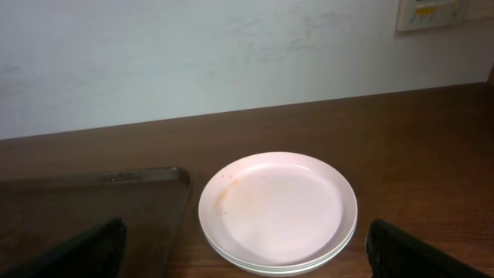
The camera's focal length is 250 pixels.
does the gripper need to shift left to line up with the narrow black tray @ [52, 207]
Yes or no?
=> Yes
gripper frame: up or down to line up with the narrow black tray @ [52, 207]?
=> Down
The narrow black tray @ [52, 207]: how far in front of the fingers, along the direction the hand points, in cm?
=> 23.2 centimeters
